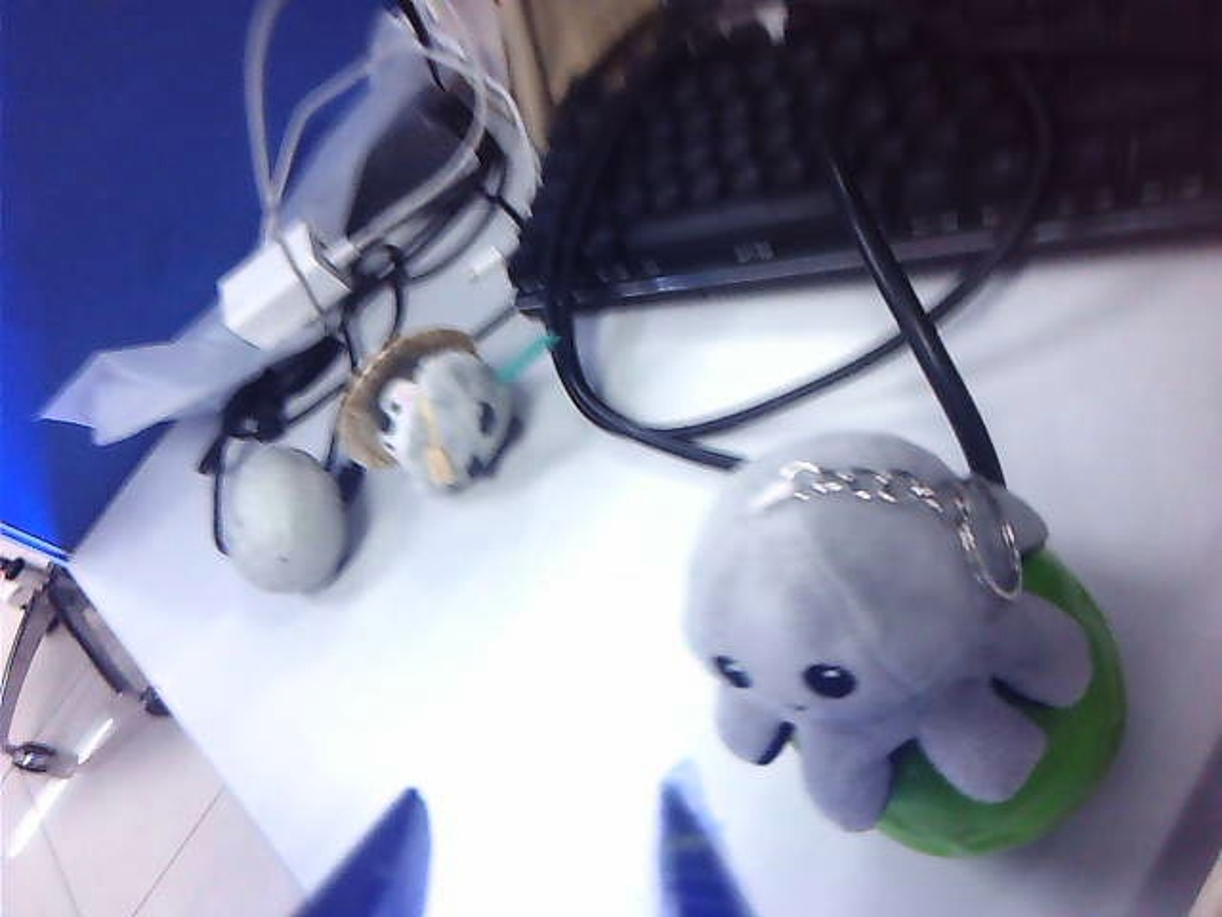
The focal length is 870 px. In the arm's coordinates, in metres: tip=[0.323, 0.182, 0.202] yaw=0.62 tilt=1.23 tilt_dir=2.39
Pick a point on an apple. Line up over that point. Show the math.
Apple: pixel (1041, 755)
Where the gripper would land: below the image
Offset right in the image: about 0.044 m
Offset up in the image: about 0.026 m
Image right, in the arm's axes = (cos(yaw), sin(yaw)) = (cos(0.62), sin(0.62)) = (0.814, 0.581)
Image up, in the arm's axes = (-sin(yaw), cos(yaw)) = (-0.581, 0.814)
Move = offset right * image right + offset up * image up = 0.044 * (0.814, 0.581) + 0.026 * (-0.581, 0.814) = (0.021, 0.047) m
Goal = tip + move = (0.323, 0.182) + (0.021, 0.047) = (0.344, 0.229) m
Distance to move = sqrt(0.021^2 + 0.047^2) = 0.051 m
Already lined up (within 0.02 m)? 0.051 >= 0.02, so no
